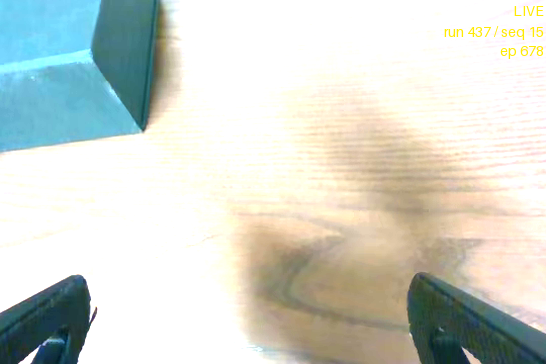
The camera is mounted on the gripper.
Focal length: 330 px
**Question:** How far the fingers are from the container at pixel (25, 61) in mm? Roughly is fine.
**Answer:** 201

